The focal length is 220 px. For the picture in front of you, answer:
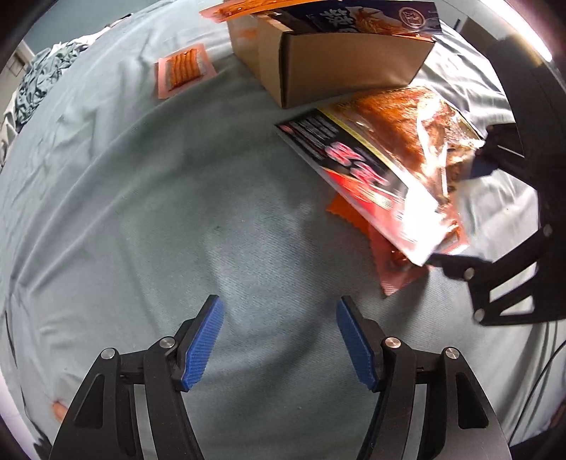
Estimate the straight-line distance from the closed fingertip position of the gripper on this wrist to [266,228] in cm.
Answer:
4.7

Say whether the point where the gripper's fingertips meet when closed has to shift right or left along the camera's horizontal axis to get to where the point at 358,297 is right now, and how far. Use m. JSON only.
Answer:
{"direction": "right", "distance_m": 0.052}

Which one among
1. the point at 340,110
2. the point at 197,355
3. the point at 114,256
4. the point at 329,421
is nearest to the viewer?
the point at 197,355

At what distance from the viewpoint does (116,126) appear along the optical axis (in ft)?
0.545

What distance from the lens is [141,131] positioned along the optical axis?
0.526 ft

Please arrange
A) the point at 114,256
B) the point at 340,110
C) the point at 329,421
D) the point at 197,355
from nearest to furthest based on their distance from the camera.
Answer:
1. the point at 197,355
2. the point at 329,421
3. the point at 114,256
4. the point at 340,110

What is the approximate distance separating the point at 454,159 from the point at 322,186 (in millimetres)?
137

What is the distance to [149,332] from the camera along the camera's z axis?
131 mm

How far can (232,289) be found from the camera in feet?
0.451

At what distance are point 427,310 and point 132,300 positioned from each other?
0.226m

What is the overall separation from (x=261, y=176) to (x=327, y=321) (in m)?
0.110

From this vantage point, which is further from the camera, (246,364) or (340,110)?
(340,110)

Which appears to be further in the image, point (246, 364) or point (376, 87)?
point (376, 87)

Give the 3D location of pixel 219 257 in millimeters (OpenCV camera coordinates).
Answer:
(-41, 11, 141)

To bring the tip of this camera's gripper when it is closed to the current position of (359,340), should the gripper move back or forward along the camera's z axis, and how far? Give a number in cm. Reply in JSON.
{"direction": "back", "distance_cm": 5.0}

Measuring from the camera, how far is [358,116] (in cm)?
15.9

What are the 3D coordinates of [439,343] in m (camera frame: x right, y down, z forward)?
(0.128, 0.082, 0.127)

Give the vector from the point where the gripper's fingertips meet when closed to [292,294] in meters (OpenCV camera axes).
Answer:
(0.008, -0.001, 0.006)

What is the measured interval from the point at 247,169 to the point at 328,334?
0.129m

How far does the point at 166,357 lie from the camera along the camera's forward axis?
0.065 m

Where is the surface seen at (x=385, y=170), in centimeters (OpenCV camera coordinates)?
(7.8, -5.3, 14.4)

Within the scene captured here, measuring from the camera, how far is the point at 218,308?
10.9 cm

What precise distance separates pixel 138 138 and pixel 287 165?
0.486 feet

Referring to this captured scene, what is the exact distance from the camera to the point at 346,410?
0.119 m

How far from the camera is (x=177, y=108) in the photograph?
165 mm

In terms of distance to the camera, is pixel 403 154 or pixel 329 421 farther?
pixel 403 154

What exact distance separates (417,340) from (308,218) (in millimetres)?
124
